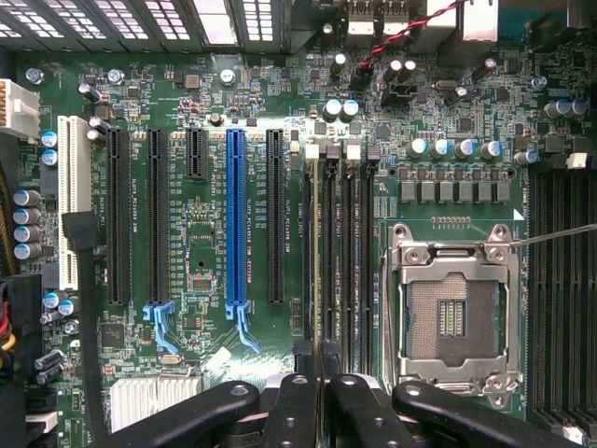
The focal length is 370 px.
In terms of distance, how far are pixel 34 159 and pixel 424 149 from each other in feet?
0.682

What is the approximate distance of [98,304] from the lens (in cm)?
19.3

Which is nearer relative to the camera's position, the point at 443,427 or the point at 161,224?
the point at 443,427

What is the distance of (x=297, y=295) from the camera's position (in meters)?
0.197

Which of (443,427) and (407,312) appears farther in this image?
(407,312)

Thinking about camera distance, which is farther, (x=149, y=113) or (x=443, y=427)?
(x=149, y=113)

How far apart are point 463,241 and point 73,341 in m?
0.216

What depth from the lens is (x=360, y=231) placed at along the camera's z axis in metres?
0.197

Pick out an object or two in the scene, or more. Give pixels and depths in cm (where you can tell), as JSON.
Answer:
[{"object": "ram", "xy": [315, 251]}, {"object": "processor socket", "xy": [454, 304], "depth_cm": 19.8}]

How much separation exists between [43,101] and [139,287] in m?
0.110

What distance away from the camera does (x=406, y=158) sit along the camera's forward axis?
199mm

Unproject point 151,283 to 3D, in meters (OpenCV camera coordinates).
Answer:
(-0.076, 0.028, 0.190)

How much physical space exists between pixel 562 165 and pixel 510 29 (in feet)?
0.255

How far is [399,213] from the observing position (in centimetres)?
19.9

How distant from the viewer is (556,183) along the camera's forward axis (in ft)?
0.649

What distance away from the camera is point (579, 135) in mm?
203

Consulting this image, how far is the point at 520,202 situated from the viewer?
201mm

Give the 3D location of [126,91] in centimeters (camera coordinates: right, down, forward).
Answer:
(-9.0, -7.2, 19.3)
